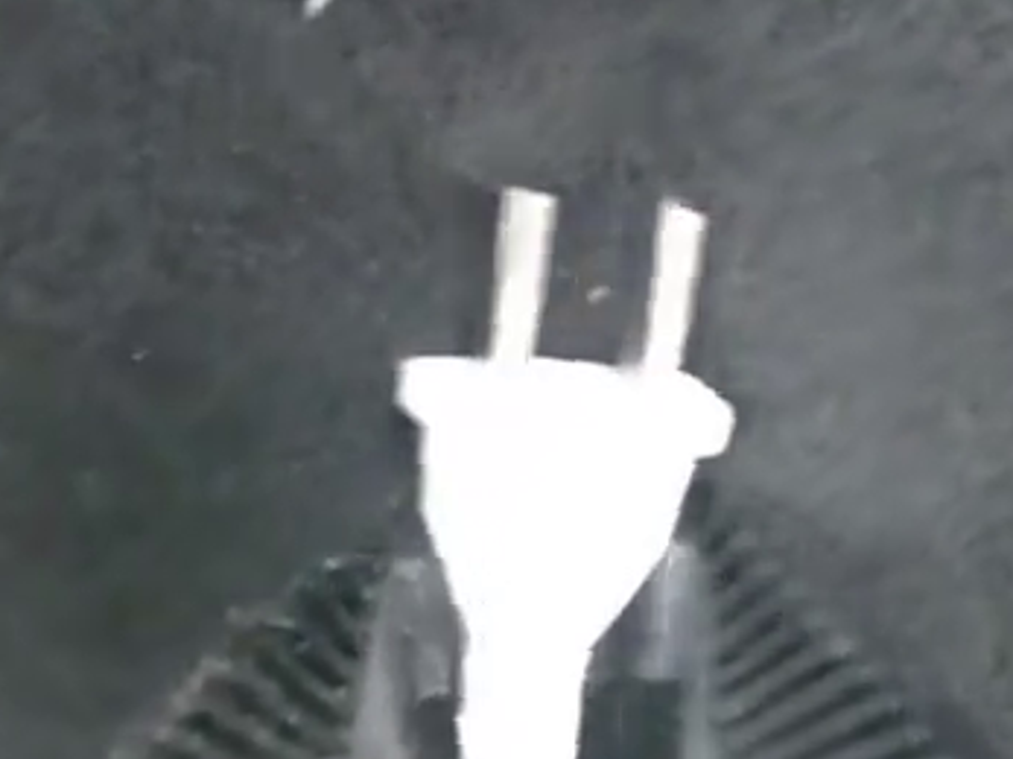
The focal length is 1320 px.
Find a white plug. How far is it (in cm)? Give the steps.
Position in the image: (553, 459)
Endpoints: (428, 520), (691, 480)
Size in pixels = sqrt((691 - 428)^2 + (520 - 480)^2) = 266 px
Physical size: about 2.2 cm
Depth = focal length * physical size / size in pixels = 1320 * 2.2 / 266 = 10.9 cm
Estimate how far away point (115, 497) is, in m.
0.116
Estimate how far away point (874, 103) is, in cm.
10.1
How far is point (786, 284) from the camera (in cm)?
10.8
